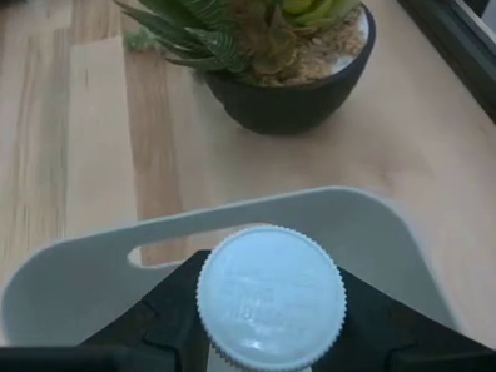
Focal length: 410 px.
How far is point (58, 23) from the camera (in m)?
0.352
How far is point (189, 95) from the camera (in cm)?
28.5
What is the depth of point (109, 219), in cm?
23.6
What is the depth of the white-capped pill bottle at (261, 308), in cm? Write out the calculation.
True size ≈ 2.6 cm
Edges: (217, 353), (322, 248)
Size in the image = √((322 − 217)² + (353 − 248)²) = 148 px
Distance = focal length × true size ÷ size in the image = 410 × 2.6 ÷ 148 = 7.2 cm
